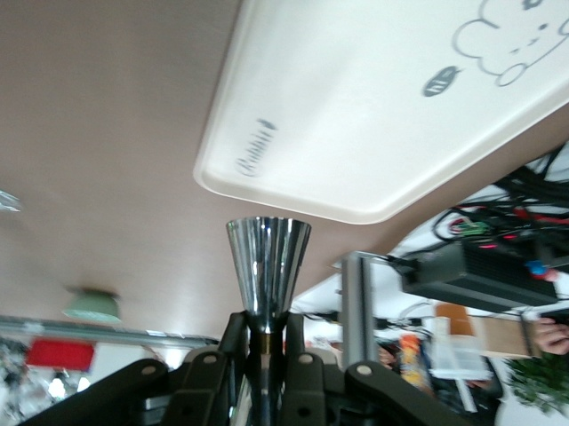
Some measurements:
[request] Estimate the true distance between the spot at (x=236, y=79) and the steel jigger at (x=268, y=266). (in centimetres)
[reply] 15.2
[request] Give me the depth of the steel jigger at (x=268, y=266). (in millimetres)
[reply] 152
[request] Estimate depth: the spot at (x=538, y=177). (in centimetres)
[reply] 32.4
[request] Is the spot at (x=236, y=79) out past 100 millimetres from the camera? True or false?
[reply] true
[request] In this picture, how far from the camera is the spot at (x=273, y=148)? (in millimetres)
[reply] 313
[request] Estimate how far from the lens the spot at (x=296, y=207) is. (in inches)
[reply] 15.7
